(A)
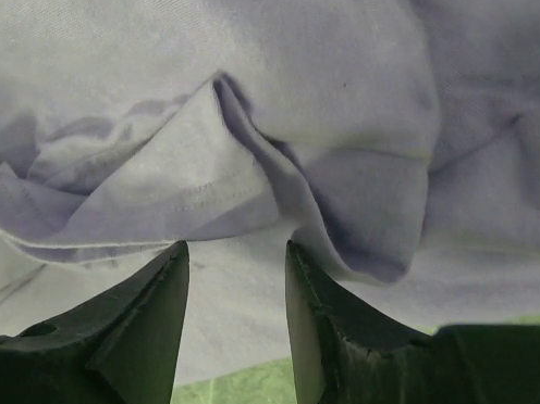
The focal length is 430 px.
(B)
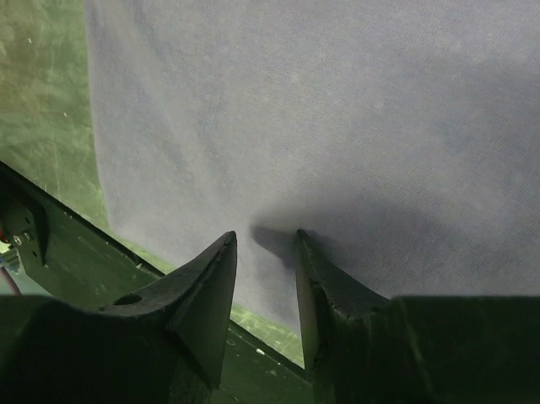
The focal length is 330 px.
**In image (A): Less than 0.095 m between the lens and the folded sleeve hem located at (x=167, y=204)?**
No

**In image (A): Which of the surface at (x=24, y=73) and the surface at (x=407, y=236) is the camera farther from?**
The surface at (x=24, y=73) is more distant.

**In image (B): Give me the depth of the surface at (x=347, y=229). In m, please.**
Maybe 0.142 m.

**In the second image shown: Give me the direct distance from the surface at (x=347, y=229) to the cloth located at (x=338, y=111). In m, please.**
~0.050 m

